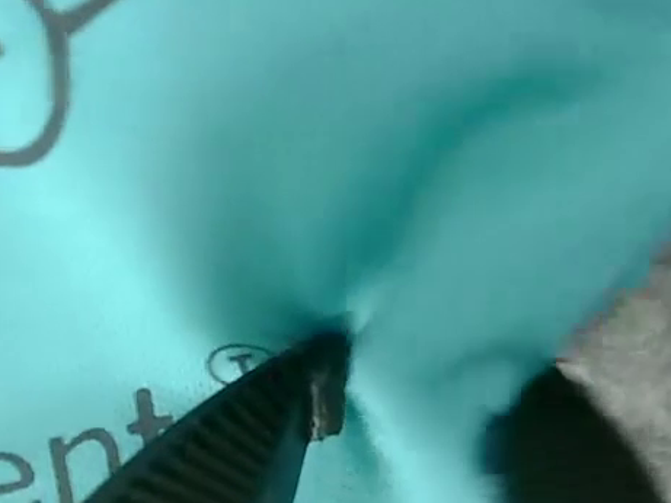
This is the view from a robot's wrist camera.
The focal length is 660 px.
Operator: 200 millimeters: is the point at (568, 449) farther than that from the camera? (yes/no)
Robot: no
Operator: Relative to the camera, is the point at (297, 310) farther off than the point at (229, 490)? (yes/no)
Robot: yes
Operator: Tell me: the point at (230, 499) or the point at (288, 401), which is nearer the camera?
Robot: the point at (230, 499)
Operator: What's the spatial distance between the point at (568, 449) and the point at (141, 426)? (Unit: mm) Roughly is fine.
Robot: 88 millimeters
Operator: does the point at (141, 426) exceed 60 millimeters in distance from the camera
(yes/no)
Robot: yes
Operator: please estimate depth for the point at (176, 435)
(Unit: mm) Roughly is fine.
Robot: 99 millimeters
